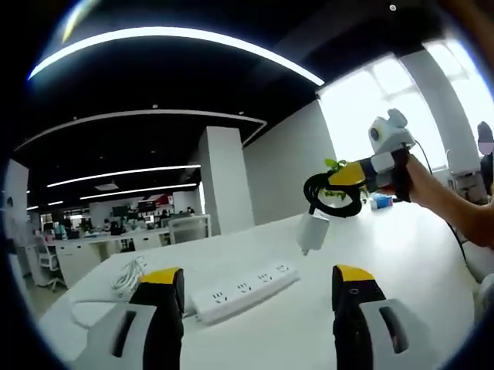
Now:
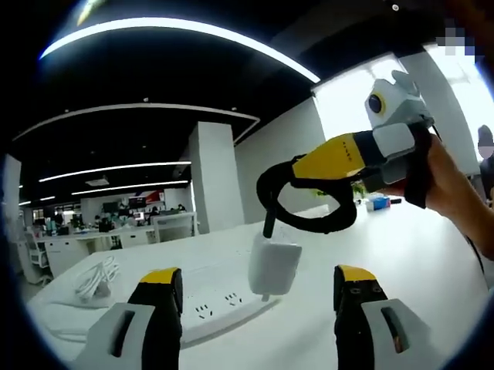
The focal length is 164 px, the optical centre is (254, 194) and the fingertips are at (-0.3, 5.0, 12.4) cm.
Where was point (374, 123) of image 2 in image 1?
[374, 148]
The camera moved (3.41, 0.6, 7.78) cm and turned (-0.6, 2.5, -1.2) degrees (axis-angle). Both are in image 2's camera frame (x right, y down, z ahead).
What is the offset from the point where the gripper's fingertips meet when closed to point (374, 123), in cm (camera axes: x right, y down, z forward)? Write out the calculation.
Same point in image 1: (374, 148)
Lens distortion: too large to triangulate
Depth by eye ≈ 13.3 cm
Right of the camera ≈ 13.3 cm
Down from the camera ≈ -7.9 cm
From the fingertips = (right, down, depth) - fingertips = (13.3, -7.9, 13.3) - (-0.3, 5.0, 12.4) = (13.6, -12.9, 0.9) cm
Between the fingers? no
